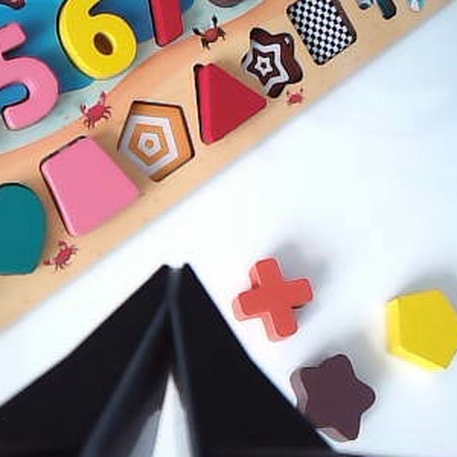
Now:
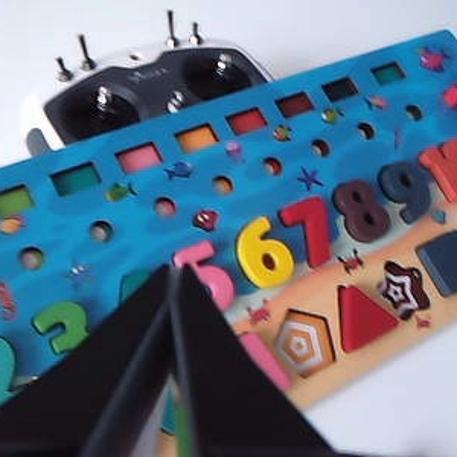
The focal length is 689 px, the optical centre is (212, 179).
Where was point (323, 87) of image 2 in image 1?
out of view
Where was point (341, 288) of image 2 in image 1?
[199, 68]
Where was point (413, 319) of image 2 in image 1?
[283, 95]
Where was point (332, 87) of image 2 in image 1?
out of view
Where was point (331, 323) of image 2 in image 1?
[187, 112]
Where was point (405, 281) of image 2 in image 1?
[275, 50]
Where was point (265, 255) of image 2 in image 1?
[98, 35]
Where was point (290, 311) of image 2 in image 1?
[135, 104]
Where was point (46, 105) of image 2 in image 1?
out of view
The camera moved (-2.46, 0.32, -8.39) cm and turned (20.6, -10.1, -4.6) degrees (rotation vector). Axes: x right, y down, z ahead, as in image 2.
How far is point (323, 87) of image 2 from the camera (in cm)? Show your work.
Same point in image 1: out of view, so can't triangulate
Depth: about 45.6 cm
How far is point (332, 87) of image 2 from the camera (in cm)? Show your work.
Same point in image 1: out of view, so can't triangulate
Depth: about 45.9 cm
